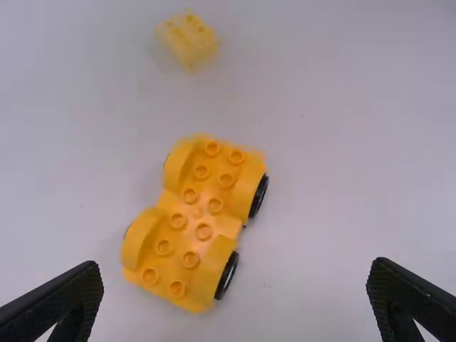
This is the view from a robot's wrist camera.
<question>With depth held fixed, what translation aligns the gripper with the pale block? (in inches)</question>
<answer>1.4 in to the left / 2.8 in up</answer>
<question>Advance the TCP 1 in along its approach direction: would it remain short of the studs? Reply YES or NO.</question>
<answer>YES</answer>
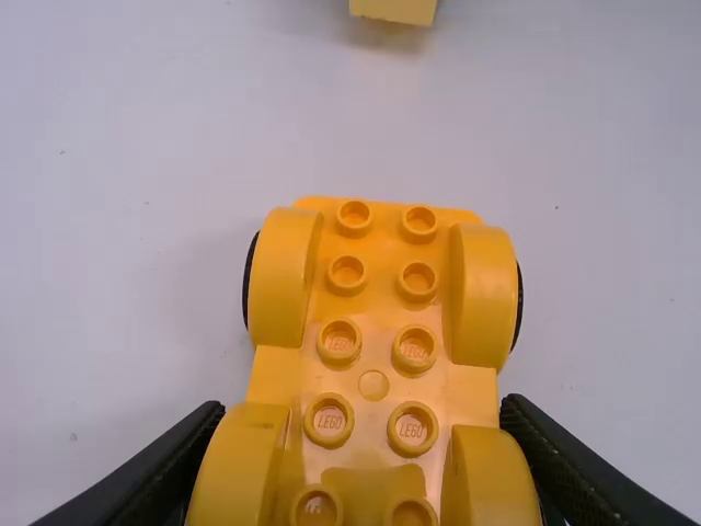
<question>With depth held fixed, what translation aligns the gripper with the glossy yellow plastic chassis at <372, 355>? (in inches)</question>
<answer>0.1 in to the right / 0.8 in up</answer>
